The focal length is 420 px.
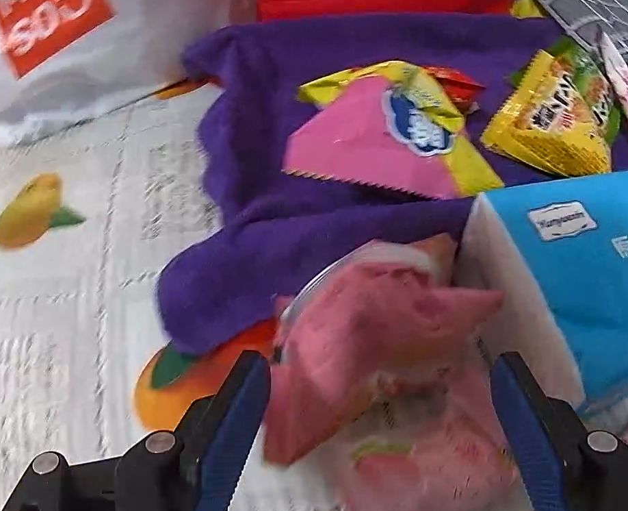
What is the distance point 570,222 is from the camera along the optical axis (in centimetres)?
13.2

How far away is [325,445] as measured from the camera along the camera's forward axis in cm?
14.8

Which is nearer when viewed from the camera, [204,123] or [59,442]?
[59,442]

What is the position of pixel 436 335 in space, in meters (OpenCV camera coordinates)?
(0.038, 0.026, 0.128)

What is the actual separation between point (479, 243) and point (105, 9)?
0.881 ft

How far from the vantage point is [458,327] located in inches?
5.07

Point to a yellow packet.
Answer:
[553, 117]

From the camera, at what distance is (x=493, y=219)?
0.461ft

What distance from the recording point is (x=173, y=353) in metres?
0.177

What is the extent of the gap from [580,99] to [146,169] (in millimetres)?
263

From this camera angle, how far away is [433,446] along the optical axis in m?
0.128

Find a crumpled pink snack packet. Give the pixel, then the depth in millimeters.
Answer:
(375, 330), 124 millimeters

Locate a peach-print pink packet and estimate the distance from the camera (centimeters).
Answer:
(429, 467), 12.4 centimeters

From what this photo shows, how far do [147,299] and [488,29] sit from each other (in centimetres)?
32.9

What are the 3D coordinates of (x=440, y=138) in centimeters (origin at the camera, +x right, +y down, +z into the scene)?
(5.4, -5.1, 17.1)

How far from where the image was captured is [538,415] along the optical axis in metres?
0.077

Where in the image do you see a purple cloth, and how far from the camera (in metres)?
[265,213], 0.171 metres

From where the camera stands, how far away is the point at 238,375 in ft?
0.338

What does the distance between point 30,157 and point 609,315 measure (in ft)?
1.225

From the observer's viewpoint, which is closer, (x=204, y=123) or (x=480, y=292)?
(x=480, y=292)

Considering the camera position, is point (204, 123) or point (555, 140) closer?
point (555, 140)
